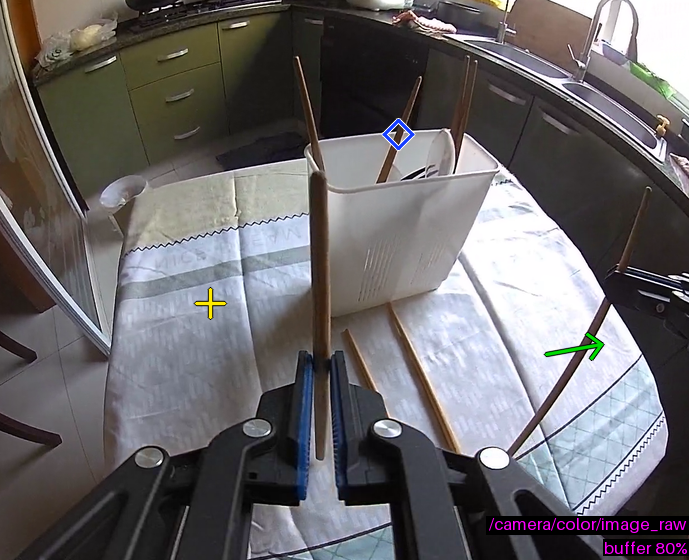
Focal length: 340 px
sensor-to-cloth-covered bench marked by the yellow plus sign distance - 33.0 cm
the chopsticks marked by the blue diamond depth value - 25.1 cm
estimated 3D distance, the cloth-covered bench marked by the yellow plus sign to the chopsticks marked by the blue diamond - 24.0 cm
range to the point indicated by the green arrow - 33.1 cm
